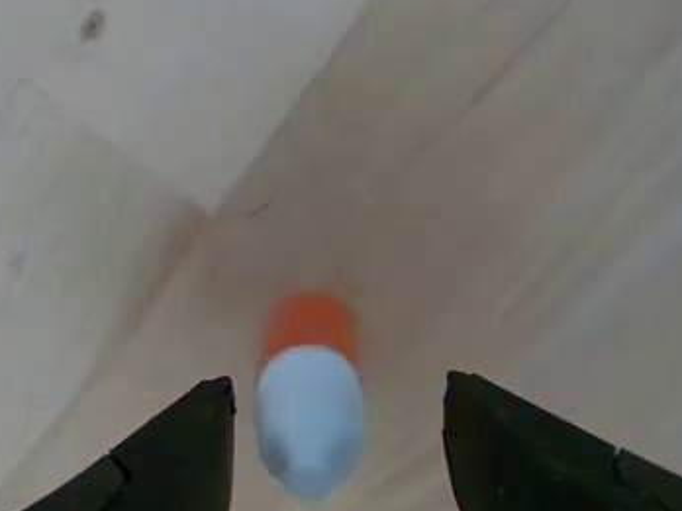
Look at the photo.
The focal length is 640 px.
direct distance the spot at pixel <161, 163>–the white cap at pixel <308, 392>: 0.055 m
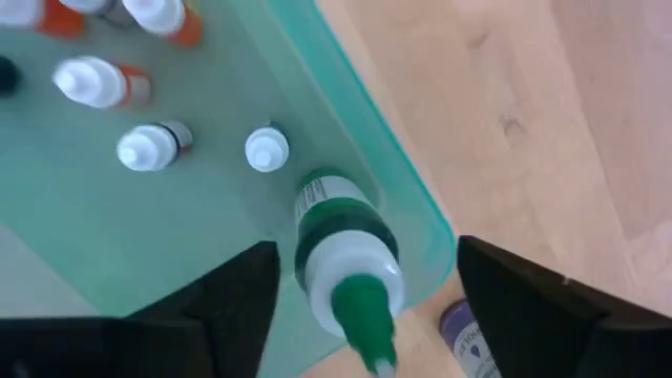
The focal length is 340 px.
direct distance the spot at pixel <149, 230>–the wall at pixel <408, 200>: 0.140 m
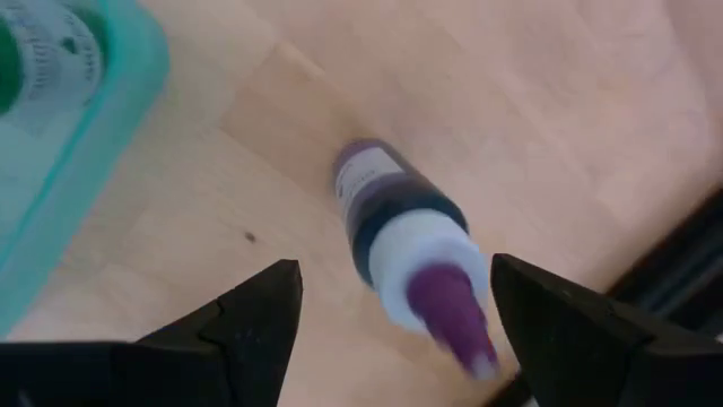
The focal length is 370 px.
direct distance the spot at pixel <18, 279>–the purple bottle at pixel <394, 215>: 0.183 m
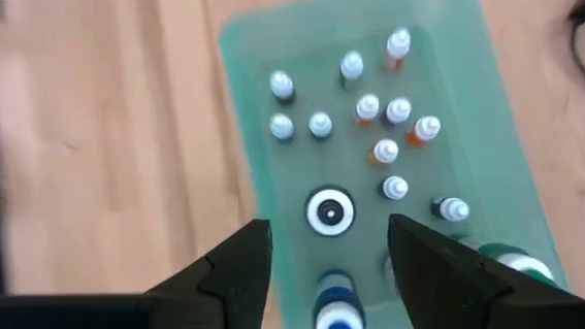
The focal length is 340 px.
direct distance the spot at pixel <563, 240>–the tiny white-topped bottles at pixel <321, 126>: 0.217 m
